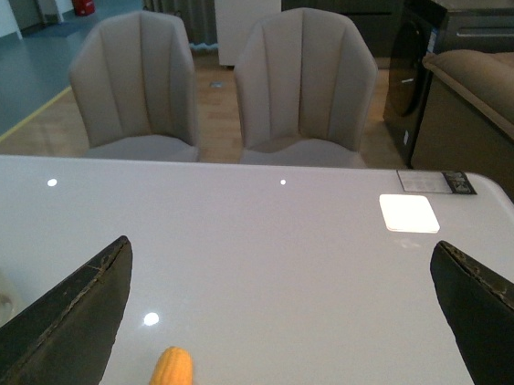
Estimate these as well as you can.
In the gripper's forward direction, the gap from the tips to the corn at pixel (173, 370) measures 14.0 centimetres.
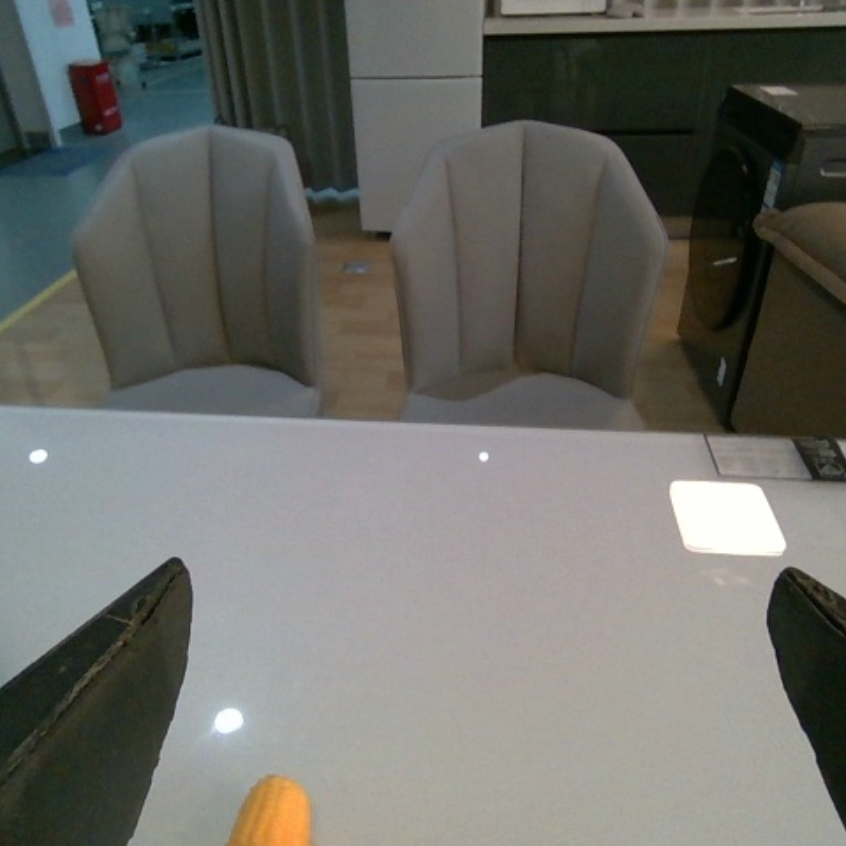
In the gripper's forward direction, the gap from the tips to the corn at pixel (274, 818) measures 14.2 centimetres.
